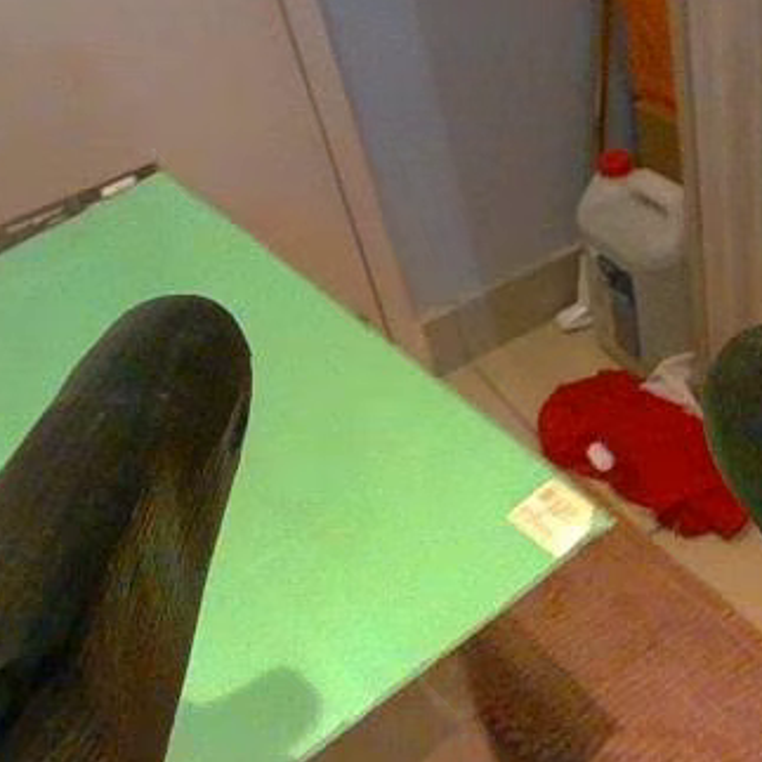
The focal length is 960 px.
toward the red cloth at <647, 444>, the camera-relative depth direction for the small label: farther
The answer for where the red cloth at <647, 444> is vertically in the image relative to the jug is down.
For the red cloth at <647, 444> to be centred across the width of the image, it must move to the left.
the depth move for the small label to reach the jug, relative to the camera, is farther
